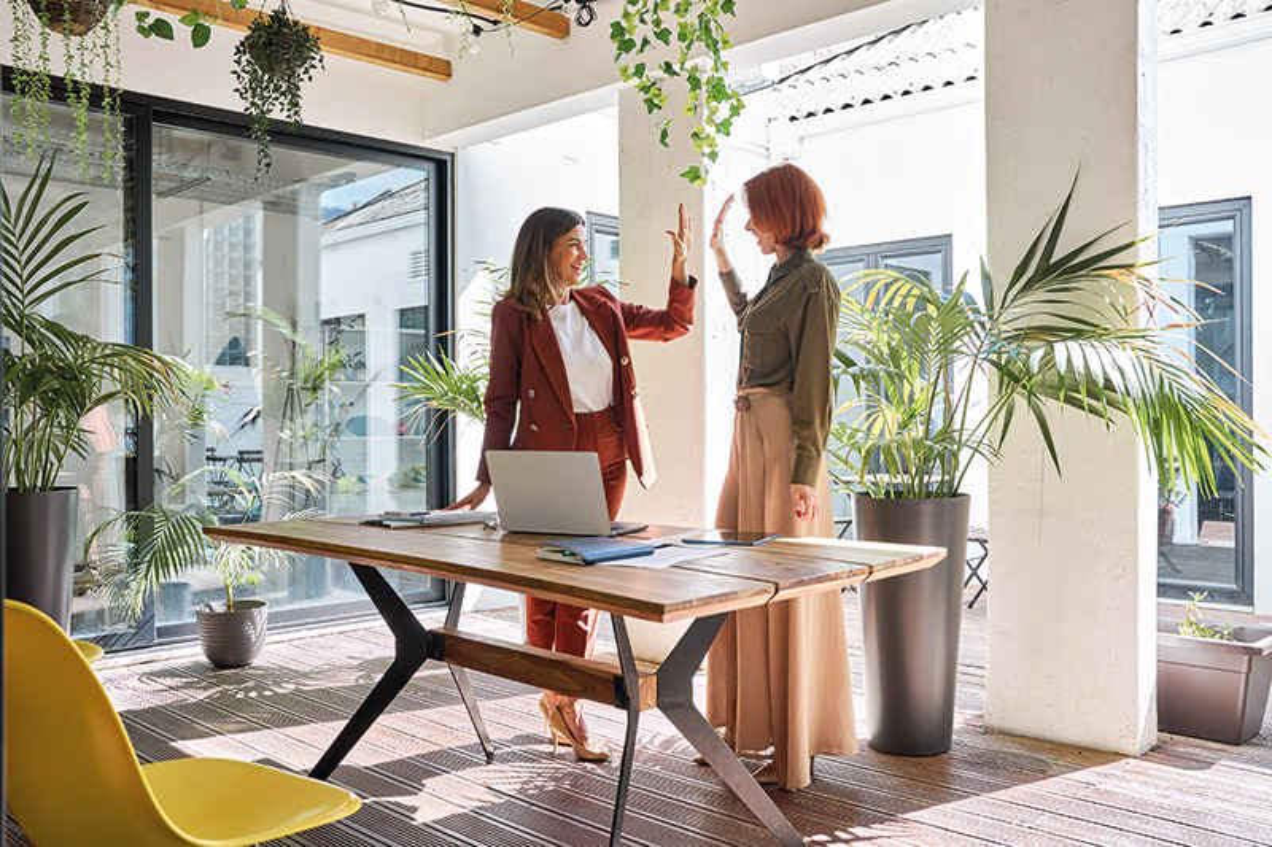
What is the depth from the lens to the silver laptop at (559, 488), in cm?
253.5
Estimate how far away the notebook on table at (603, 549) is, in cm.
224.2
